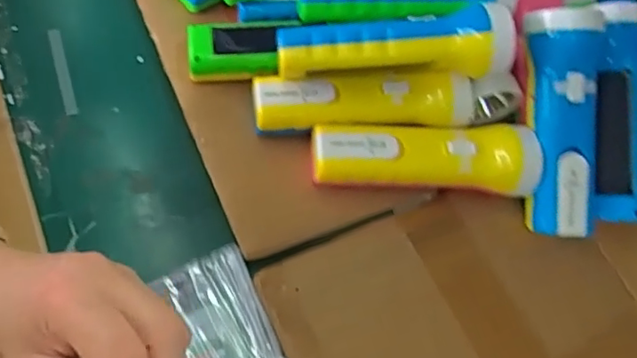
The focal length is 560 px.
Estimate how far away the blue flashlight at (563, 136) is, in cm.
41.5
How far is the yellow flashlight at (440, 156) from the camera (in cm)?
42.2
